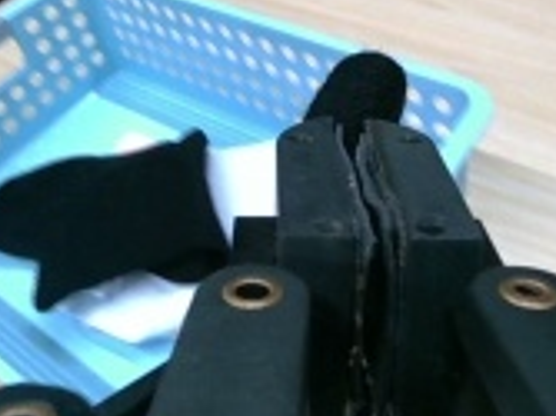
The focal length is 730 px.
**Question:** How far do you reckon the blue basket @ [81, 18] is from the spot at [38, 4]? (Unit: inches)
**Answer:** 1.3 in

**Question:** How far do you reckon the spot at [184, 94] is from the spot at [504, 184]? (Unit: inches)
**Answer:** 8.2 in

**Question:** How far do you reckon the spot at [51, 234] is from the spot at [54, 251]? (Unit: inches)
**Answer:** 0.5 in

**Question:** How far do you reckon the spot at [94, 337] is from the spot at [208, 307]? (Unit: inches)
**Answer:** 12.1 in

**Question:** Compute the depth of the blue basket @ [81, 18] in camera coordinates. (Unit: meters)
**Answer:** 0.460 m

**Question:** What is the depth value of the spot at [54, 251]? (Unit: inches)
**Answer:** 14.5 in

